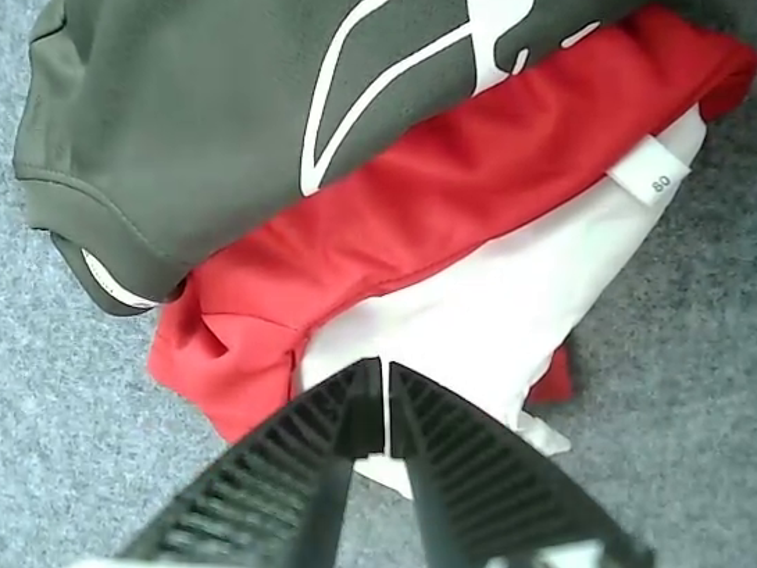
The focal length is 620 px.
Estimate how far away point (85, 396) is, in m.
0.282
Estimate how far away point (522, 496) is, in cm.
9.0
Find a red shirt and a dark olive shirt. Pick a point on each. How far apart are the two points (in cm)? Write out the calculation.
Red shirt: at (463, 199), depth ≈ 17.8 cm
Dark olive shirt: at (256, 88), depth ≈ 16.6 cm
Offset across the image ≈ 6.2 cm
Depth offset = 17.8 - 16.6 = 1.2 cm
Straight-line distance = sqrt(offset across the image^2 + depth offset^2) = sqrt(6.2^2 + 1.2^2) = 6.3 cm
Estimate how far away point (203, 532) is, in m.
0.083
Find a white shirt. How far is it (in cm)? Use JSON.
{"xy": [478, 310], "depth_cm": 19.0}
